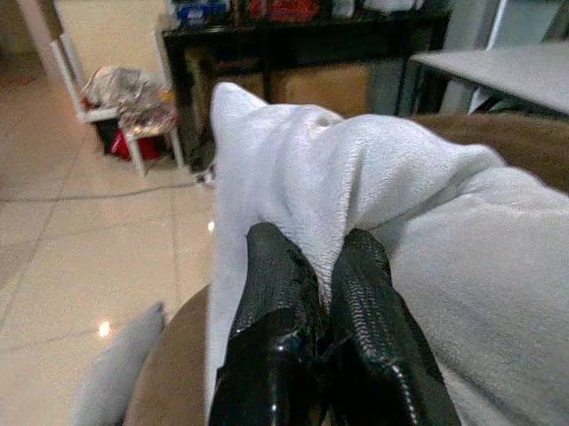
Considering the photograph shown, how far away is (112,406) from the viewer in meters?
0.597

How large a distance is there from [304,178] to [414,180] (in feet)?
0.093

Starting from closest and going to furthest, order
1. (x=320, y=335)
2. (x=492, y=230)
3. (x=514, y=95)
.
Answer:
(x=320, y=335) → (x=492, y=230) → (x=514, y=95)

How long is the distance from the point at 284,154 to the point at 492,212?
2.21 inches

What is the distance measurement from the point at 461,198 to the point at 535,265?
28mm

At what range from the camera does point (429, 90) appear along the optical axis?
933 mm

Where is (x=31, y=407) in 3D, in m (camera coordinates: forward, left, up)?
(0.922, 0.645, -0.503)

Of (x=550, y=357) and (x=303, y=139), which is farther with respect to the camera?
(x=303, y=139)

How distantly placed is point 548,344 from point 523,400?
0.013 metres

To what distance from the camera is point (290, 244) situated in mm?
80

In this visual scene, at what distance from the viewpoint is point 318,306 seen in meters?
0.067

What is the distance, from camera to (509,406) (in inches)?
2.88

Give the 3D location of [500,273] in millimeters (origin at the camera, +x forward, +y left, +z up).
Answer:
(80, -48, -14)

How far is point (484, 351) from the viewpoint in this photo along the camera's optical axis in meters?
0.078

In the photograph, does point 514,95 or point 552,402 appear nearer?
point 552,402

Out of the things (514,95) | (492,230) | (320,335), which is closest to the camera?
(320,335)

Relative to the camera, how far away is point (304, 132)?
0.105 m

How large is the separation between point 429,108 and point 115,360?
3.040ft

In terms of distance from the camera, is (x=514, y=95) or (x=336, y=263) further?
(x=514, y=95)

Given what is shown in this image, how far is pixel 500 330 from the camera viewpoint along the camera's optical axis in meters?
0.076

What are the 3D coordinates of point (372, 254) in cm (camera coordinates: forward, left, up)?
(7.6, -1.8, -0.9)

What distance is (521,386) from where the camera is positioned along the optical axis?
72mm
